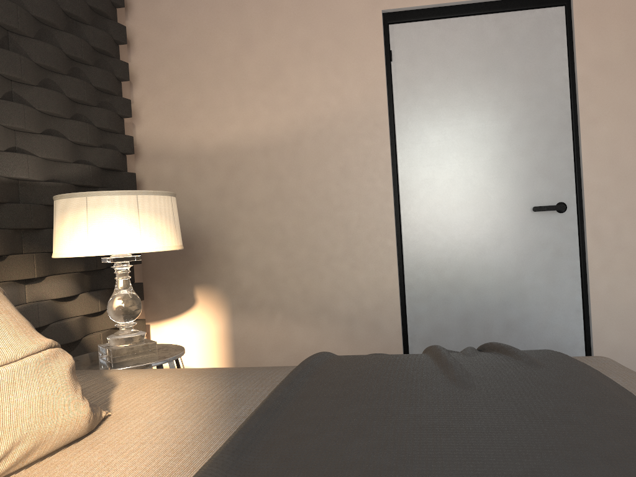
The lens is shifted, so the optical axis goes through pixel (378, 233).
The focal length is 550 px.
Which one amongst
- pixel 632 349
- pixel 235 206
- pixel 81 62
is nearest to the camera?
pixel 81 62

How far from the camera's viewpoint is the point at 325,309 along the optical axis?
9.93 ft

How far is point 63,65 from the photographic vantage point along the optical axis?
2451mm

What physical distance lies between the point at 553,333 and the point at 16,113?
268 centimetres

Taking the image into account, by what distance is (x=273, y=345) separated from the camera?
3066mm

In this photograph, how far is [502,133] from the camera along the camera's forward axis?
2948 mm

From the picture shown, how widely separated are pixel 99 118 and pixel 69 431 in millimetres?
2302

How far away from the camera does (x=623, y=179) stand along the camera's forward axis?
283 cm

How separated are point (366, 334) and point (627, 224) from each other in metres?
1.49

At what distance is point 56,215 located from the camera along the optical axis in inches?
77.7

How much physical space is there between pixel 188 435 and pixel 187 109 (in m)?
2.62

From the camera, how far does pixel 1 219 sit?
6.78ft

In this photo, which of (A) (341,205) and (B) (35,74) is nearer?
(B) (35,74)

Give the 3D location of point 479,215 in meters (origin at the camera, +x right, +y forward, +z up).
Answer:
(0.55, 2.97, 0.10)

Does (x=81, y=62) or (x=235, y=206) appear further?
(x=235, y=206)

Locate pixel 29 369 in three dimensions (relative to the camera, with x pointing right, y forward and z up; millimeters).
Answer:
(-452, 709, -177)

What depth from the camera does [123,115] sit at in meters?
2.91

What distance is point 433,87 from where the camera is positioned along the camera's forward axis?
2.99 meters

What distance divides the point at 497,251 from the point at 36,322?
217 centimetres

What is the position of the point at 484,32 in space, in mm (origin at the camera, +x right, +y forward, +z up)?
(577, 2950, 1082)

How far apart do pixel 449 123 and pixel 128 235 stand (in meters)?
1.76

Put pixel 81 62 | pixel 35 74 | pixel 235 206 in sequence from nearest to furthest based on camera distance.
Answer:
1. pixel 35 74
2. pixel 81 62
3. pixel 235 206
